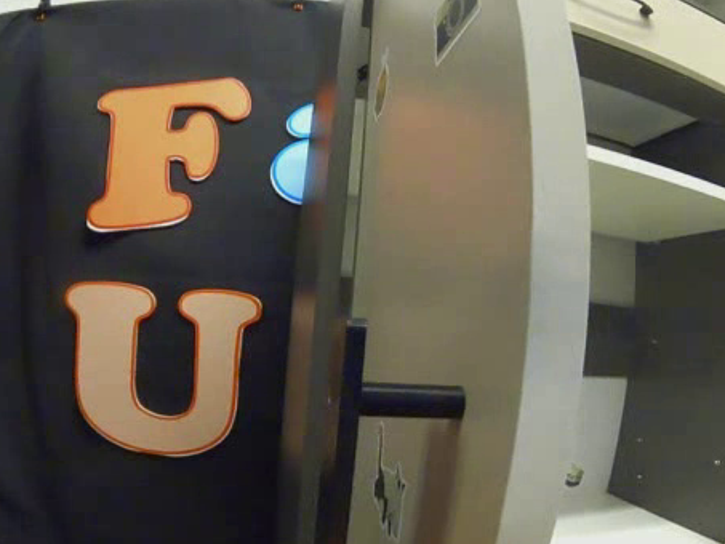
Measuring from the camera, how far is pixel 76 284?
769 mm

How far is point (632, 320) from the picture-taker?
735 millimetres

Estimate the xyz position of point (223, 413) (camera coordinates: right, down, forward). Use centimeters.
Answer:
(-22.5, 25.9, 77.8)

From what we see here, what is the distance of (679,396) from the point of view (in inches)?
23.88

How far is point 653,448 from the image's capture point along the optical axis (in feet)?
2.07

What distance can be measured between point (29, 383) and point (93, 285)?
24.6cm

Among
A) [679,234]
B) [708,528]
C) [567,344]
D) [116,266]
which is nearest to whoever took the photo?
[567,344]

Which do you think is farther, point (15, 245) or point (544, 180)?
point (15, 245)

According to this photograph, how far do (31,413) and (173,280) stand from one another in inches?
15.50

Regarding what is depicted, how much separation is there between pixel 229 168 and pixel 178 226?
0.462ft

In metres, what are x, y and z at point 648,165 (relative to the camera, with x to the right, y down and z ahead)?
(0.272, -0.121, 0.426)

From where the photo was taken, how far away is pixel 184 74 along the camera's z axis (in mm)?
846

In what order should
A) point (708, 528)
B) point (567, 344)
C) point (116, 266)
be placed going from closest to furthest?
1. point (567, 344)
2. point (708, 528)
3. point (116, 266)

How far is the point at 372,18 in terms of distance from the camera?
37.6 centimetres

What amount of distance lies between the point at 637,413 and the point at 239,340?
0.65m

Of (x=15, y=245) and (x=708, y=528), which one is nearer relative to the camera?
(x=708, y=528)

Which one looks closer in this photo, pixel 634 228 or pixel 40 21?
pixel 634 228

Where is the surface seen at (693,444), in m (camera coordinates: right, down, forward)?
(0.457, 0.247, 0.554)

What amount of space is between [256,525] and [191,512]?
4.73 inches

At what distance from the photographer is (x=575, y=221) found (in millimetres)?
108

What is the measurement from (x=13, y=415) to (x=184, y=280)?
1.409 ft

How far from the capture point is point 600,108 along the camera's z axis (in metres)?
0.62

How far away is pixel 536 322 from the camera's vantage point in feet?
0.34
